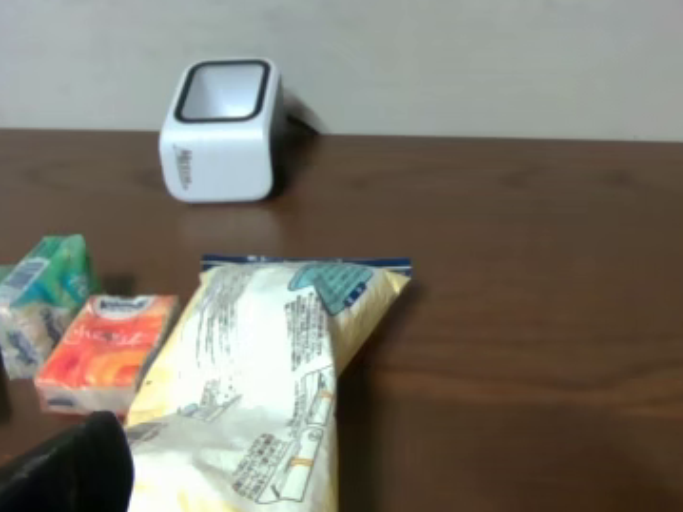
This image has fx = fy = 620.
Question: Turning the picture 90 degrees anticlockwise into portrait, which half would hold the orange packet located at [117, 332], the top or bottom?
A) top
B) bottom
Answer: B

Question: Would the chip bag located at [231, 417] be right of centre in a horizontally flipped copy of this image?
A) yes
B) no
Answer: A

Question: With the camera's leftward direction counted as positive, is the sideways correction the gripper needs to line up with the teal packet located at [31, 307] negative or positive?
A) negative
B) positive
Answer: B

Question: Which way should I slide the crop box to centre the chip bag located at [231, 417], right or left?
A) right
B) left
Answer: B

